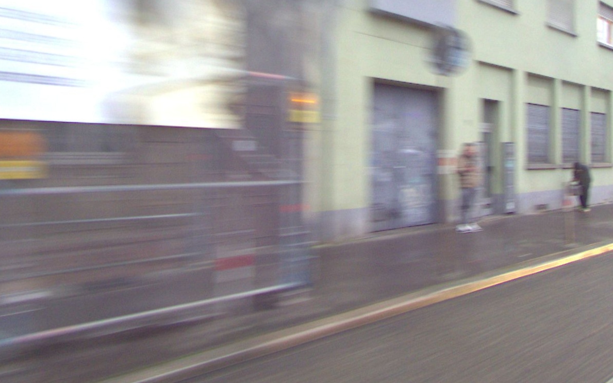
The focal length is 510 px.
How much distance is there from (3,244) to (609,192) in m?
16.7

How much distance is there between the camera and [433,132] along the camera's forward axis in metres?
10.8

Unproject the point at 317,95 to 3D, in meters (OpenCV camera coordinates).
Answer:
(0.18, -1.53, 8.33)

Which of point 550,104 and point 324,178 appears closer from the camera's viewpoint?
point 324,178

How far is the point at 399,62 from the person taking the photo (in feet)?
31.3

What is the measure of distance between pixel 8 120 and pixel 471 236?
7.74m

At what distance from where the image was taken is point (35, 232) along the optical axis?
5760mm

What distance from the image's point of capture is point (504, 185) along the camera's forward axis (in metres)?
12.4

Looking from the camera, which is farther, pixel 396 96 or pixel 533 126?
pixel 533 126

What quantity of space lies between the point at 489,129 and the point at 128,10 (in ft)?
33.5

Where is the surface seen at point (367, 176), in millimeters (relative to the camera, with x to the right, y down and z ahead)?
(1104, -261, 9158)

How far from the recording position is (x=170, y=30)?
4.17 m

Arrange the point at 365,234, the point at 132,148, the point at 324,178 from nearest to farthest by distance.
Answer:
the point at 132,148 → the point at 324,178 → the point at 365,234

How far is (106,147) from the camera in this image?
22.5 feet

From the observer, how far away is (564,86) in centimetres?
1437

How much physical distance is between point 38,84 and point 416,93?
8026mm

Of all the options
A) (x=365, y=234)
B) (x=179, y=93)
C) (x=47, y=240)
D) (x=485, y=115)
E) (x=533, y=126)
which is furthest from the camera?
(x=533, y=126)

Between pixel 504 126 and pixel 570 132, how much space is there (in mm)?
3824

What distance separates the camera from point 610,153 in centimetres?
1663

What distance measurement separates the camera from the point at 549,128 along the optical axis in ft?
46.0

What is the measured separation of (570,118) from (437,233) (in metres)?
8.00

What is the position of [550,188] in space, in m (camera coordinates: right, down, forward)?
(6.51, -0.07, 13.60)

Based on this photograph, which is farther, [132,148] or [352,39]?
[352,39]
